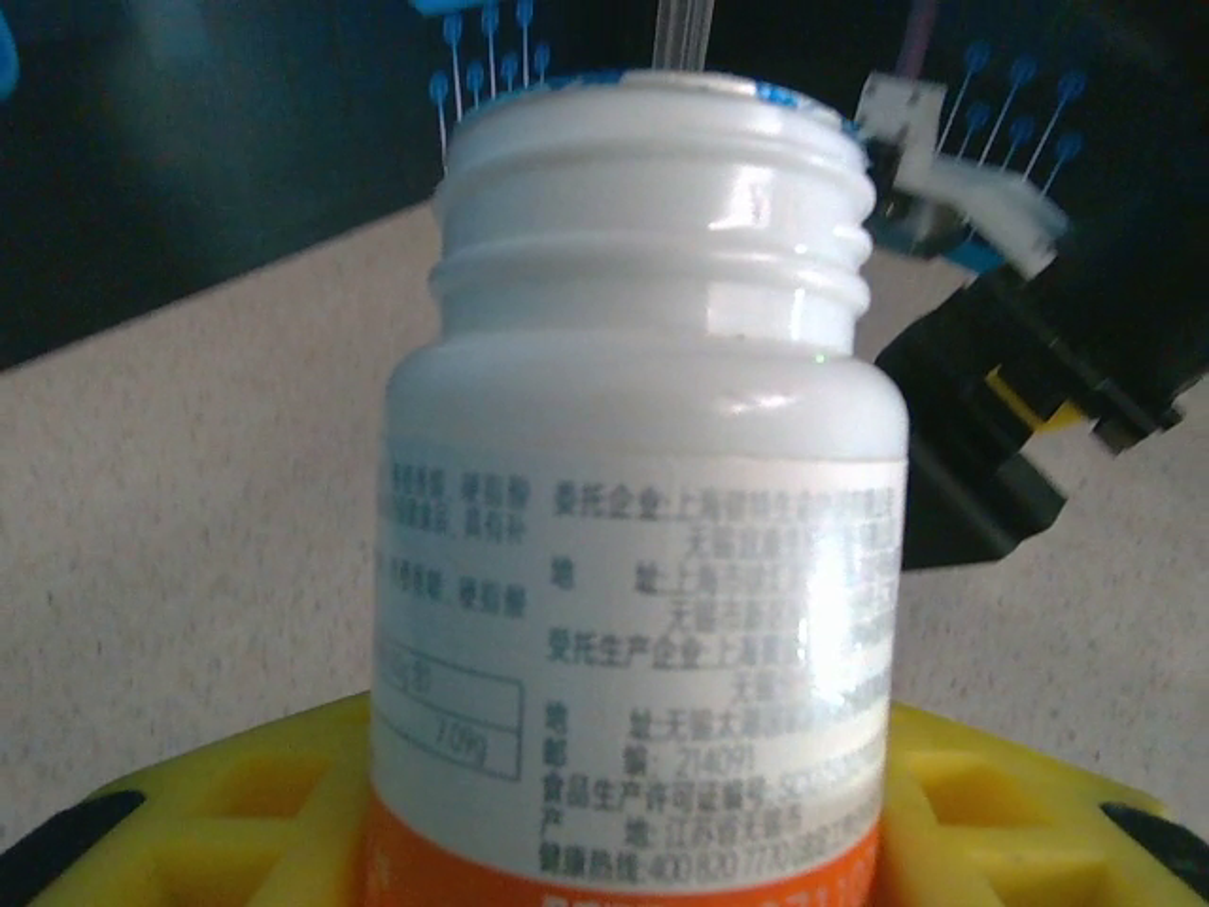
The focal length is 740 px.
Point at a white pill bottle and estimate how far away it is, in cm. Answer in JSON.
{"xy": [645, 463], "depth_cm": 4.8}
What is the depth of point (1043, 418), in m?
0.198
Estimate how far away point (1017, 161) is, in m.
0.585
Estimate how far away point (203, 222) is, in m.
0.482
